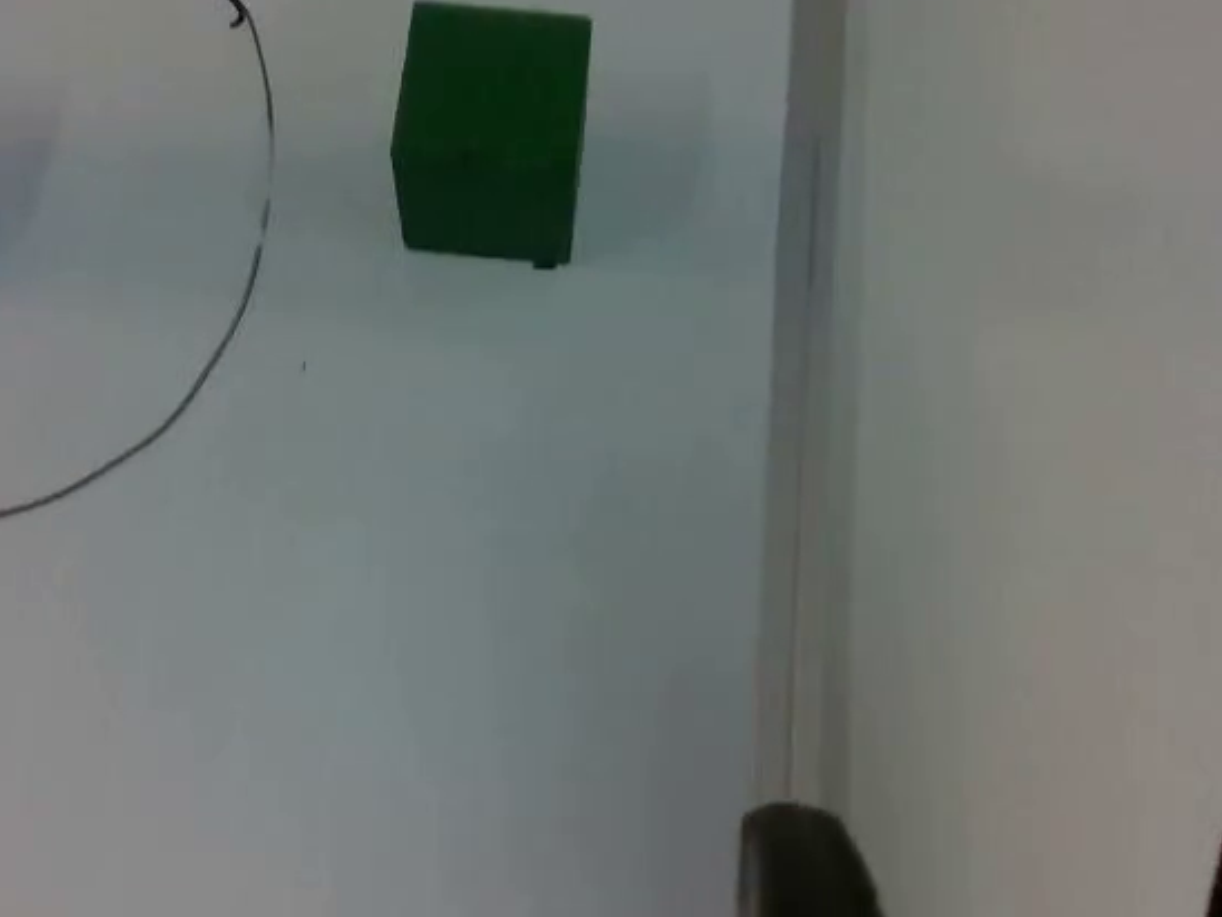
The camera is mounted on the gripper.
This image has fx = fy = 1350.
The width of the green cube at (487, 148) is 2.0 in.
